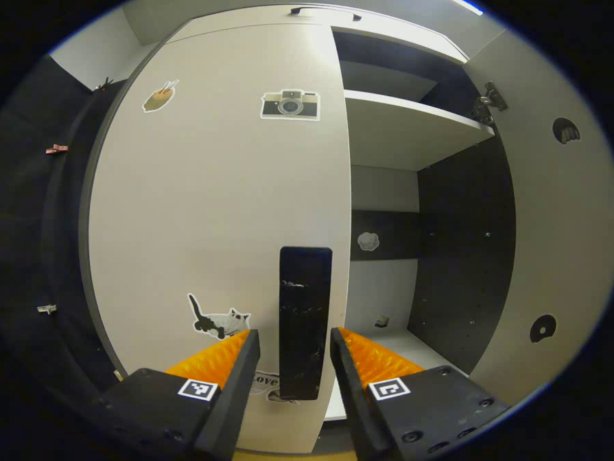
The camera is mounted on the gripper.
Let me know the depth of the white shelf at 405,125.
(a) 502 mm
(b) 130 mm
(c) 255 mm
c
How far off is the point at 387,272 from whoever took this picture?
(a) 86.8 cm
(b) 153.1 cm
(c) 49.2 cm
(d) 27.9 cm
c
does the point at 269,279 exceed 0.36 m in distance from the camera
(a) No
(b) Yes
a
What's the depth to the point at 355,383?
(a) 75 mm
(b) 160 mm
a
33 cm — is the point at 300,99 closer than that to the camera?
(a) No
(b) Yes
b
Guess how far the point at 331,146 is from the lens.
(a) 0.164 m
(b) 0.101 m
a
